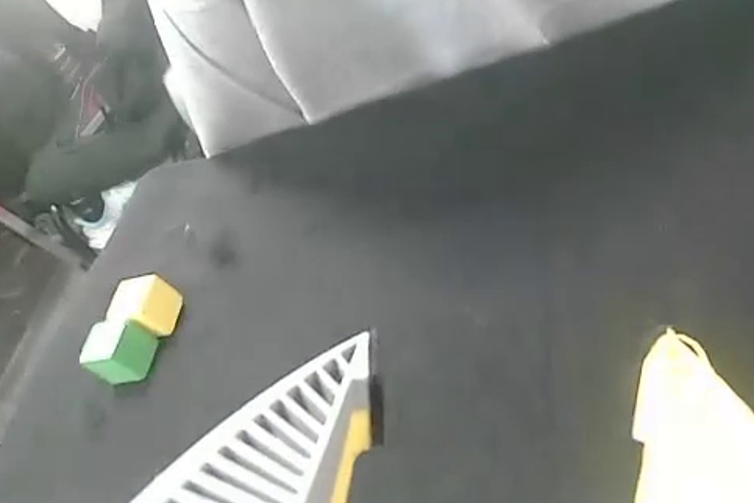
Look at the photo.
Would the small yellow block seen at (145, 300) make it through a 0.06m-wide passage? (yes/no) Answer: Yes
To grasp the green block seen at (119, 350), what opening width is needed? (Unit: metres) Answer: 0.048m
